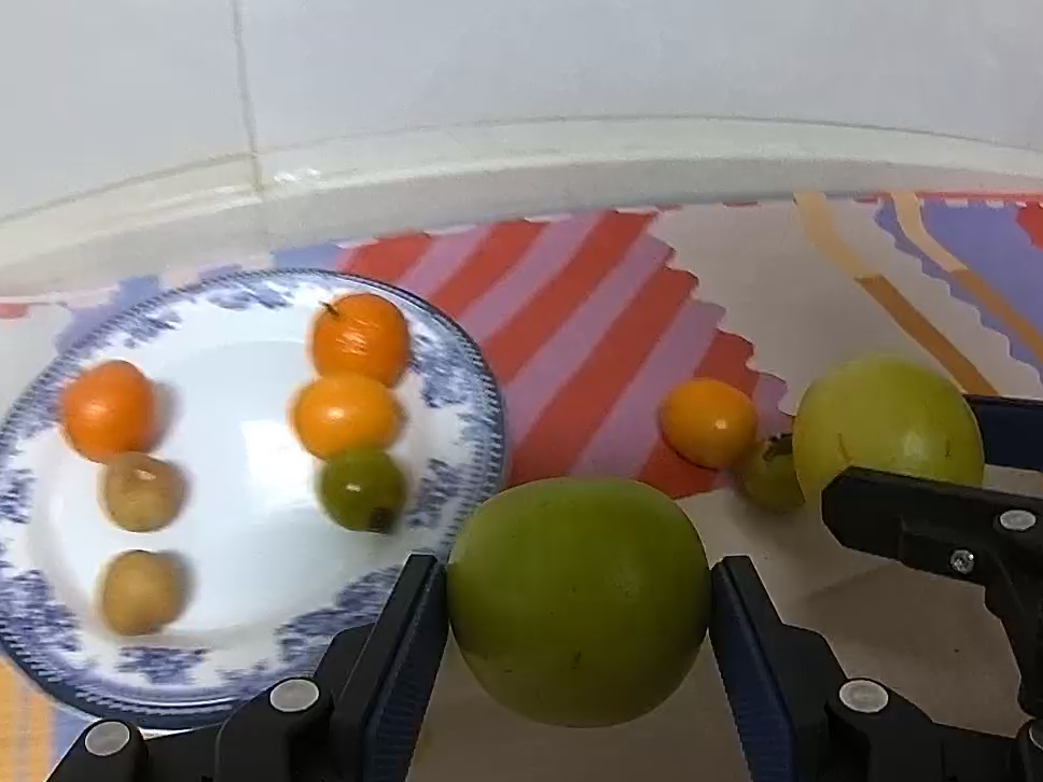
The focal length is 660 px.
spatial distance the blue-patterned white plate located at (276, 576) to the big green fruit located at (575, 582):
13 cm
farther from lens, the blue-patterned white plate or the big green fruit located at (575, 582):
The blue-patterned white plate
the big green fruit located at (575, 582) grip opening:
4 cm
